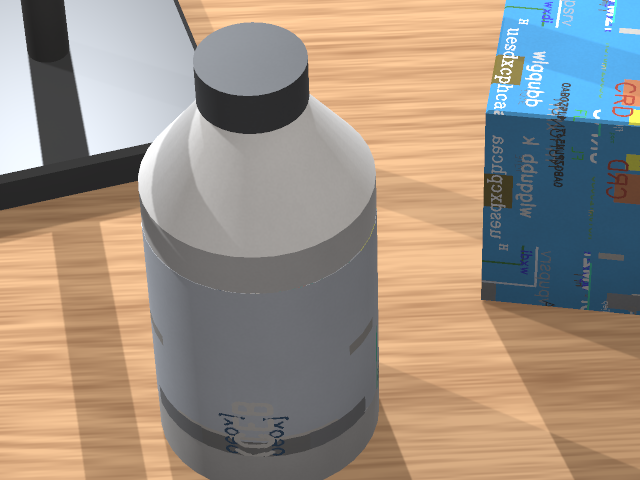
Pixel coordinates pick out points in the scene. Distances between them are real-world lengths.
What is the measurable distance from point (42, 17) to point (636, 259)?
0.214 m

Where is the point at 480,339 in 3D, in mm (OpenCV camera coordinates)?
(49, 30, 798)

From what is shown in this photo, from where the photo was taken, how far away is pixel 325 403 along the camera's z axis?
73.8 cm

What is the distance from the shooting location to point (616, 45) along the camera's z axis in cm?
77.6

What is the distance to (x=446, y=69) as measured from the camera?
89.0cm

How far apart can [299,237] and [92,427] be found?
11.7cm

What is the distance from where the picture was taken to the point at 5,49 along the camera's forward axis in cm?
88.0

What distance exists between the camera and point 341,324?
0.721 meters

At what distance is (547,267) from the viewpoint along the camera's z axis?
795 millimetres

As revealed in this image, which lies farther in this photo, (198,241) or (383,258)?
(383,258)

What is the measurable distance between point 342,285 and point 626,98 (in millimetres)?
108

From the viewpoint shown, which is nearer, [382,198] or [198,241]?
[198,241]

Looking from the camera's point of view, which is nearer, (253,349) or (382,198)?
(253,349)

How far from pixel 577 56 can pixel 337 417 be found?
5.06 inches

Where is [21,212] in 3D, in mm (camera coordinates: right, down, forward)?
(-95, -9, 844)

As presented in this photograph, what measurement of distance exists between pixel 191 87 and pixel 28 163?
0.203ft

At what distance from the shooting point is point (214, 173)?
0.691m

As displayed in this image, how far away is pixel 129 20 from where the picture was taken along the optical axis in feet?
2.917

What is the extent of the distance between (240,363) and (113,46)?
0.634 ft

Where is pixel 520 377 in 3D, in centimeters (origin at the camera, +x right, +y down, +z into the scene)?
(6.0, 4.1, 78.6)

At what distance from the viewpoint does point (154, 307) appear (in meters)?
0.733
